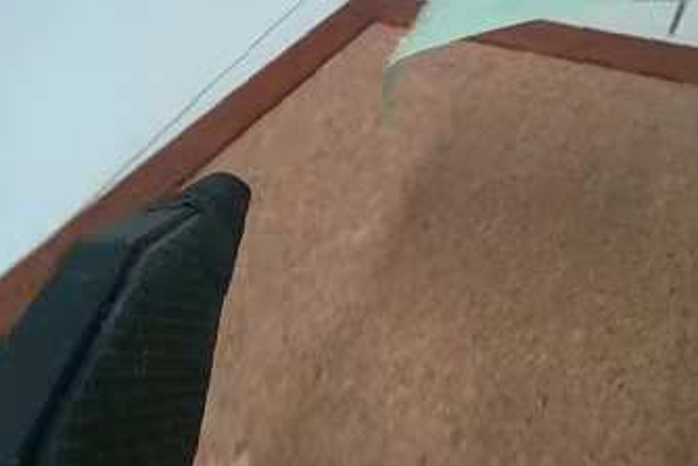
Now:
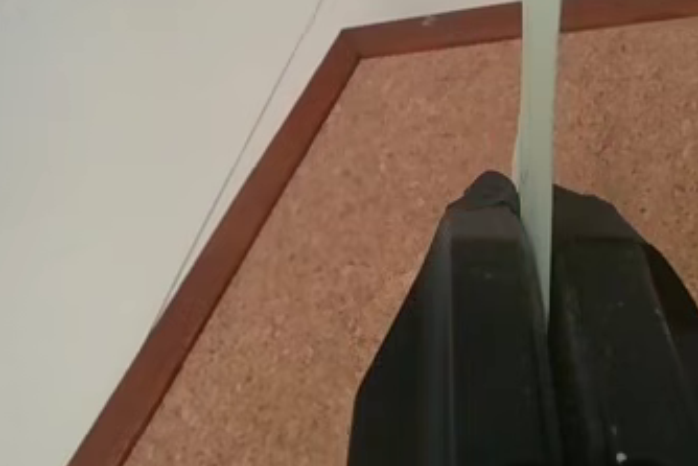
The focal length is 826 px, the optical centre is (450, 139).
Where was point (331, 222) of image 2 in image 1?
[300, 160]
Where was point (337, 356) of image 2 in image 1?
[270, 283]
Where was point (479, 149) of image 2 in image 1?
[462, 138]
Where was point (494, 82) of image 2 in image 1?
[495, 86]
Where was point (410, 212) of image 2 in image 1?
[381, 175]
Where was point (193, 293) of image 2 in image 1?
[143, 182]
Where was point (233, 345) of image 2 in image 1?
hidden
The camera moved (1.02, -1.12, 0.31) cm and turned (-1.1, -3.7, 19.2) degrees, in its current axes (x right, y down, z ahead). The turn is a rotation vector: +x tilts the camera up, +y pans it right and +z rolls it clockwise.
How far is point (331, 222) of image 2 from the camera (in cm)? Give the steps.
Match in image 1: (300, 160)
Lens distortion: small
With the camera's turn undone = (300, 160) rotated by (1.1, 3.7, -19.2) degrees = (366, 183)
Disparity in y = 183 - 222 = -39 px
Pixels from centre = 183 - 139 = 44 px
Depth = (focal length · move down - pixels from centre · move ahead) / disparity = (826 · (-1.12) - 44 · 0.31) / (-39) = (-925.12 - 13.64) / (-39) = -938.76 / (-39) = 24.1 cm
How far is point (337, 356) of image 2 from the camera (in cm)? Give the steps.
Match in image 1: (270, 283)
Lens distortion: small
With the camera's turn undone = (270, 283) rotated by (1.1, 3.7, -19.2) degrees = (378, 307)
Disparity in y = 307 - 356 = -49 px
Pixels from centre = 307 - 139 = 168 px
Depth = (focal length · move down - pixels from centre · move ahead) / disparity = (826 · (-1.12) - 168 · 0.31) / (-49) = (-925.12 - 52.08) / (-49) = -977.2 / (-49) = 19.9 cm
